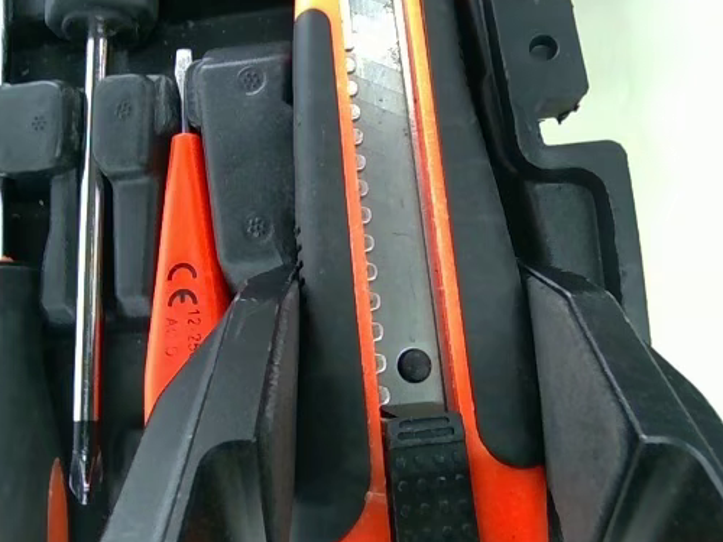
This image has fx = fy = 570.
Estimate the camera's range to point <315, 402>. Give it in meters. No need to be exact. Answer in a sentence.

From the viewpoint of this photo, point <315, 402> is 0.08 m away.

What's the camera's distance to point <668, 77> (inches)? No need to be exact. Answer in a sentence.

The camera sees point <668, 77> at a depth of 5 in.

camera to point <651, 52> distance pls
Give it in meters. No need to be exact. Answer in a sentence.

Point <651, 52> lies at roughly 0.13 m from the camera.

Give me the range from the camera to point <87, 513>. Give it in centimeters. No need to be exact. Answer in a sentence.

The distance between the lens and point <87, 513> is 11 cm.

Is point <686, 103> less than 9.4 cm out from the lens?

no

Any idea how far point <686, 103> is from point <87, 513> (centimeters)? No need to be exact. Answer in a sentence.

A string stretched from point <686, 103> to point <87, 513> would measure 15 cm.

